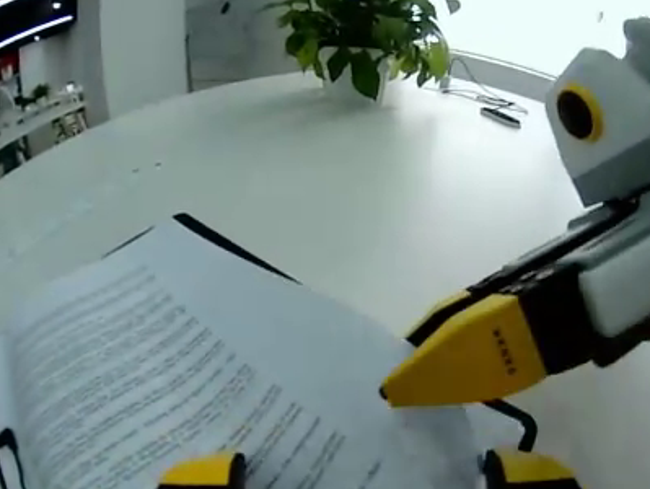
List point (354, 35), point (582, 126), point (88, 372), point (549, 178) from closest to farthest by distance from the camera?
point (582, 126) → point (88, 372) → point (549, 178) → point (354, 35)

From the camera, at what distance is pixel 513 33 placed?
1630mm

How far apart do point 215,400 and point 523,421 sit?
0.15 m

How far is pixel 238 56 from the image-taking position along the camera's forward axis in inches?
107.89

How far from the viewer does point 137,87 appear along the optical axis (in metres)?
2.19

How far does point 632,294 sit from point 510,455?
6.4 centimetres

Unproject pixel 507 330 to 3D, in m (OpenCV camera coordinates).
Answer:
(0.051, 0.023, 0.084)

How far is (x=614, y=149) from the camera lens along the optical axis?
9.6 cm

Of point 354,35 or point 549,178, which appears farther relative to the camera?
point 354,35

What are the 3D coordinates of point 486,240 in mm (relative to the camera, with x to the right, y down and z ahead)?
(135, -7, 268)

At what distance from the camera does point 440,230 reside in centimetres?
27.8

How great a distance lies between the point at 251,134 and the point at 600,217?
483 millimetres

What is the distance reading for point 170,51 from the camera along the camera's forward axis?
227.2cm

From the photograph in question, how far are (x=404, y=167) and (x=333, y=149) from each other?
0.326ft

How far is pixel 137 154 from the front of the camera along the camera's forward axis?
48.1 cm

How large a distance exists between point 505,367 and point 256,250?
19.9 cm

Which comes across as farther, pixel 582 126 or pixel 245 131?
pixel 245 131

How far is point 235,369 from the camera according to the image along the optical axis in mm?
157

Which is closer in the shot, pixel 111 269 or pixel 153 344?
pixel 153 344

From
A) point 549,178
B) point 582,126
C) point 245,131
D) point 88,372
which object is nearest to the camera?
point 582,126

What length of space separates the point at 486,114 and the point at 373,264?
0.70 meters

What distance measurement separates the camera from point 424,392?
0.308ft

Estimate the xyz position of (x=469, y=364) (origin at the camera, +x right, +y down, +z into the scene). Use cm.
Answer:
(4.2, 3.4, 8.8)
